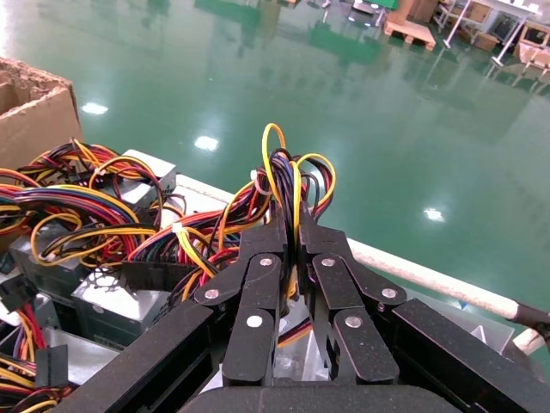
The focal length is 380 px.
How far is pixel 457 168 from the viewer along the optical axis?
2948mm

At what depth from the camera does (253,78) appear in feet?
10.390

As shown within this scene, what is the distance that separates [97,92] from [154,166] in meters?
2.267

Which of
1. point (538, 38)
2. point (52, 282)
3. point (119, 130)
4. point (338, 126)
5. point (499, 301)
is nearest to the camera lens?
point (52, 282)

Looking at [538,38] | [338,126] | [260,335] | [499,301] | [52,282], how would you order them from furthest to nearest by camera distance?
[538,38]
[338,126]
[499,301]
[52,282]
[260,335]

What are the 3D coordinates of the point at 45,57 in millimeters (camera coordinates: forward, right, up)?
(2500, -1562, 1017)

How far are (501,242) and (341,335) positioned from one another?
2679mm

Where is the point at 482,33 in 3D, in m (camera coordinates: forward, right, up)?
(5.559, 3.040, 2.542)

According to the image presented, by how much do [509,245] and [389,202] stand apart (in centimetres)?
78.5

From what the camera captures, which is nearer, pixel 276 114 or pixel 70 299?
pixel 70 299

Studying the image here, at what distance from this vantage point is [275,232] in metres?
0.138

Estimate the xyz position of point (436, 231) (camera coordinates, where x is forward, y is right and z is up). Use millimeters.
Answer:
(2274, 972, -147)

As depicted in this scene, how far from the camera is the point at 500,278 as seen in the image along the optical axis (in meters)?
2.088

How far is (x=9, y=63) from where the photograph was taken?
1.549ft

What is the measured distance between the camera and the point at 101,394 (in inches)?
2.76

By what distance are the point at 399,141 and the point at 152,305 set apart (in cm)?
301.6

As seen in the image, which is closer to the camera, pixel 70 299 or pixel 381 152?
pixel 70 299

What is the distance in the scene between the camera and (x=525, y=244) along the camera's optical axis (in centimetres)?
242.1

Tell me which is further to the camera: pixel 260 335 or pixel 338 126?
pixel 338 126

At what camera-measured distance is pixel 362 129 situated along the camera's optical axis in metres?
3.034

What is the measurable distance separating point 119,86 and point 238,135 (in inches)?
34.37

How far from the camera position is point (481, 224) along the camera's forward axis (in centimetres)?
245.8

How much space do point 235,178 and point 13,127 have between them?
1744 millimetres
